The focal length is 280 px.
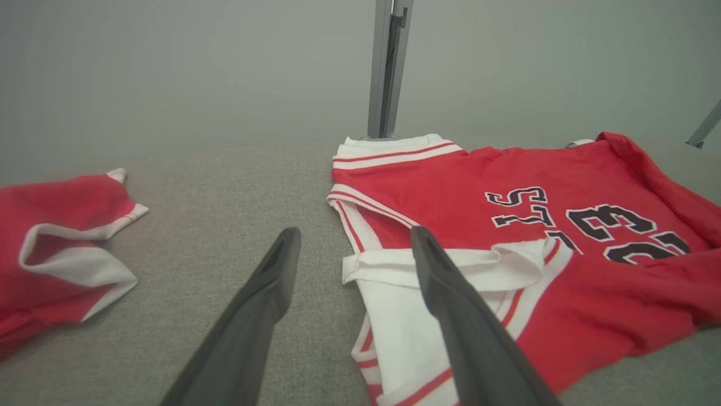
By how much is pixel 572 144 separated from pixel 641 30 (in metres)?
0.54

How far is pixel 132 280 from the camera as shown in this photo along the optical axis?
18.0cm

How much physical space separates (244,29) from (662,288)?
658 mm

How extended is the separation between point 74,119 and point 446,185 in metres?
0.76

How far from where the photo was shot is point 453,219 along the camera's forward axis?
9.09 inches

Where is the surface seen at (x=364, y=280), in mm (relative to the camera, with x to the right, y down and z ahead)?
(3, 40, 173)

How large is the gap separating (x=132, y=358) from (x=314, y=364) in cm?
10.2

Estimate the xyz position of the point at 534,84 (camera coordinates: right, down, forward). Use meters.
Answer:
(0.425, -0.321, 0.659)

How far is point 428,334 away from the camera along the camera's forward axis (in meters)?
0.15

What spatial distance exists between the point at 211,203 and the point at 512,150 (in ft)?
1.13

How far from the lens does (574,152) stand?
0.35 meters

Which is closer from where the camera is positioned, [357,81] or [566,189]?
[566,189]

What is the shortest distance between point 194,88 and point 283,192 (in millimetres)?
455

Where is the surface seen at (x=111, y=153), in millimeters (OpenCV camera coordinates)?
(-567, -143, 612)

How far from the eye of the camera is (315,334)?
163 millimetres

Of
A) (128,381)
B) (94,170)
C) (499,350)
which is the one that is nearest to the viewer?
(499,350)

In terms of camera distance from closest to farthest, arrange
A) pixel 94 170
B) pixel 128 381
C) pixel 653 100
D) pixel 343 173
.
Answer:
pixel 128 381
pixel 343 173
pixel 94 170
pixel 653 100

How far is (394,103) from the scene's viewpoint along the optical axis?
2.135 ft

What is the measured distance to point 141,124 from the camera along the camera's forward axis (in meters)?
0.58

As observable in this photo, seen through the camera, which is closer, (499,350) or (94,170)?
(499,350)

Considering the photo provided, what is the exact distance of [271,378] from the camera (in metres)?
0.14

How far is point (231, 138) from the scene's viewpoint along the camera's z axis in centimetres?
63.5

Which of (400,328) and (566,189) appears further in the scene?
(566,189)
